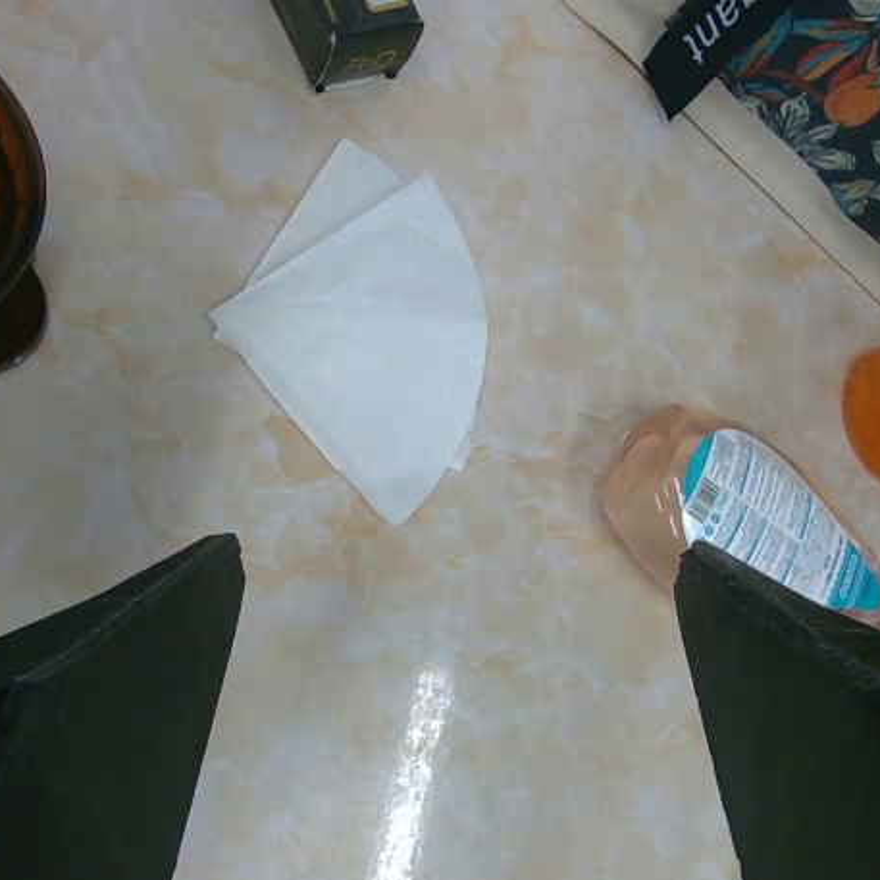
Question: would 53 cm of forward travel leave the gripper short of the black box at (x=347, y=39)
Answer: no

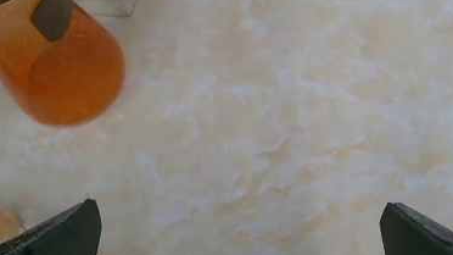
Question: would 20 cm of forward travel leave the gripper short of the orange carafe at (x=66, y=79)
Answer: no

